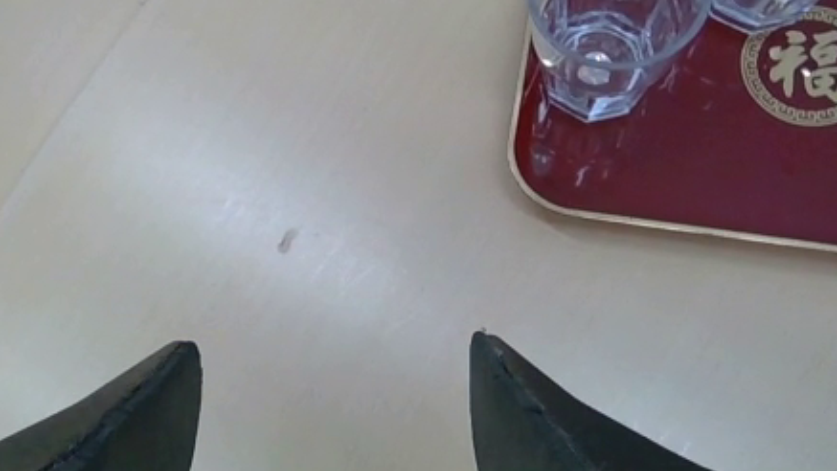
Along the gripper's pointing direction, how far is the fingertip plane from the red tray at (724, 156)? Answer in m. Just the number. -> 0.15
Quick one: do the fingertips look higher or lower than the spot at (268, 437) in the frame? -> Higher
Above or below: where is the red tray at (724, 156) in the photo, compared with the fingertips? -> Above
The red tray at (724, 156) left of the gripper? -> Nope
